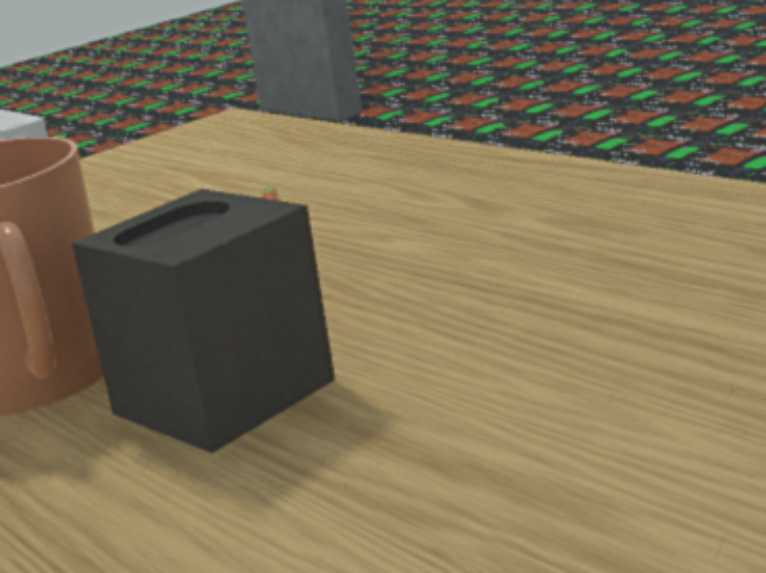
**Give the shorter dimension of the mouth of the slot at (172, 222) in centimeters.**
approximately 2.8 centimeters

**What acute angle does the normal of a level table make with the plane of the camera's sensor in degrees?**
approximately 22 degrees

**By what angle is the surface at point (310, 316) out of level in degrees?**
approximately 90 degrees

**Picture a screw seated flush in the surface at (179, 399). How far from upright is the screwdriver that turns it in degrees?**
approximately 90 degrees

